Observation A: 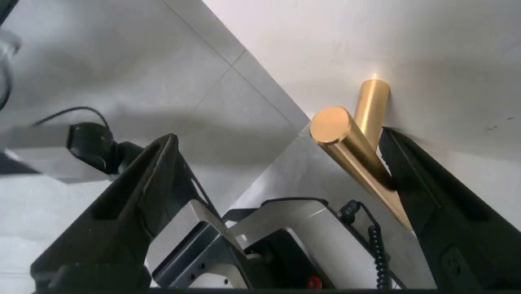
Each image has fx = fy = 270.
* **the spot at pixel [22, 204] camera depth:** 66.6 cm.
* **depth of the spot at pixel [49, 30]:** 47.4 cm.
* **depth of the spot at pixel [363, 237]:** 51.4 cm.
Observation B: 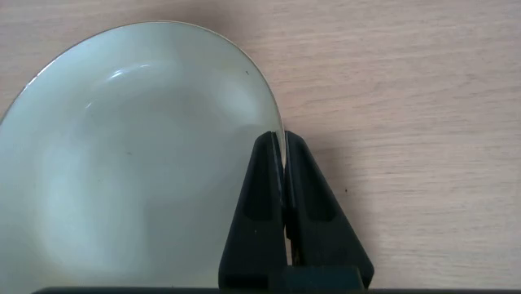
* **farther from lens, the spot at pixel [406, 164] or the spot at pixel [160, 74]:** The spot at pixel [160, 74].
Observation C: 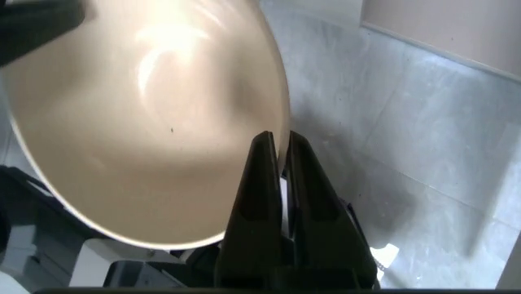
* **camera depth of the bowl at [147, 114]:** 18.6 cm.
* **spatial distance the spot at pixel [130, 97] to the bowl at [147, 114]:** 1.6 cm.
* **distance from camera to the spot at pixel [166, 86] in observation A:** 63.2 cm.
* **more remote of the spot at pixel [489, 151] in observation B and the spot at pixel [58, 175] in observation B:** The spot at pixel [58, 175] in observation B.
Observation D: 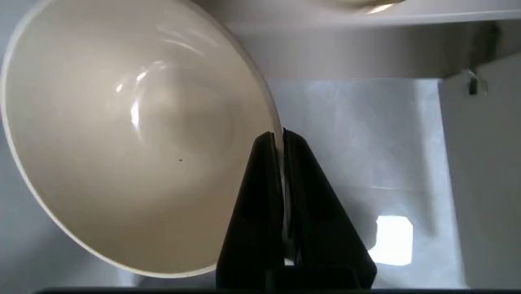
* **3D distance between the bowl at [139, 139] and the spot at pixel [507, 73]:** 37.5 cm.
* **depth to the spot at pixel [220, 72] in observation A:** 67.0 cm.
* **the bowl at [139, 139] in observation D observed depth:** 18.2 cm.
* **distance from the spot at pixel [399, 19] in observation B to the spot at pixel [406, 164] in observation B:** 8.4 cm.
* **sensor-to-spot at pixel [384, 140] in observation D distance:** 64.6 cm.
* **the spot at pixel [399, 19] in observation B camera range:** 14.8 cm.
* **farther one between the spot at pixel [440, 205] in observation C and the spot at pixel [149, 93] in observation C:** The spot at pixel [440, 205] in observation C.
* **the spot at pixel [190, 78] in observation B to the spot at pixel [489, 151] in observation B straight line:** 15.6 cm.
